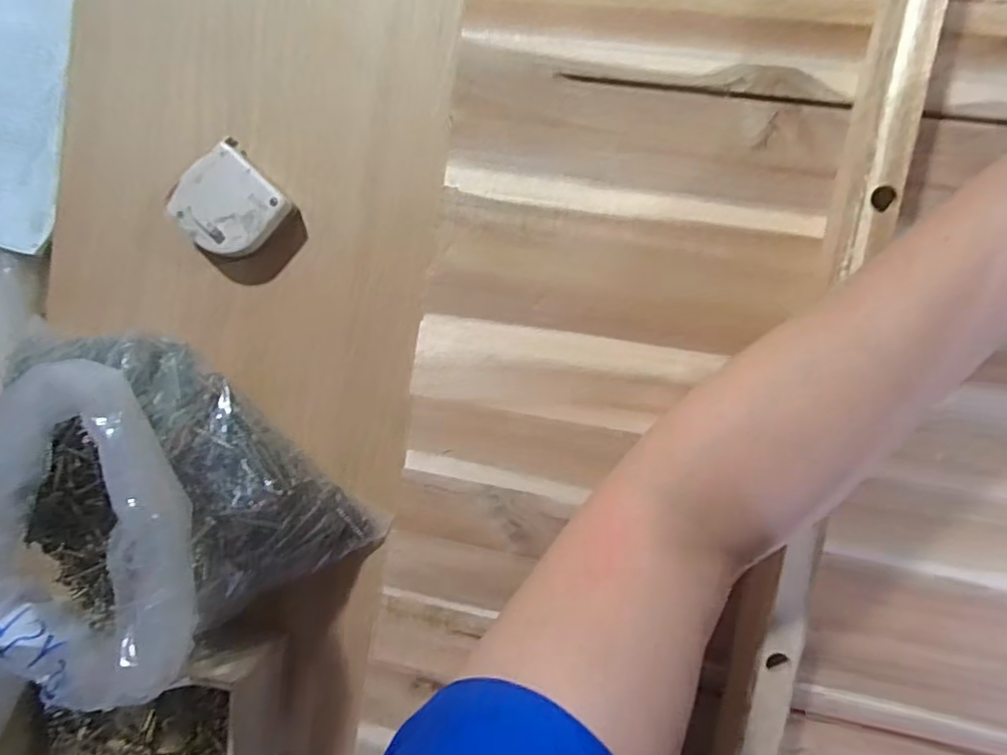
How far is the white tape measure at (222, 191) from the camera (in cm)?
39.9
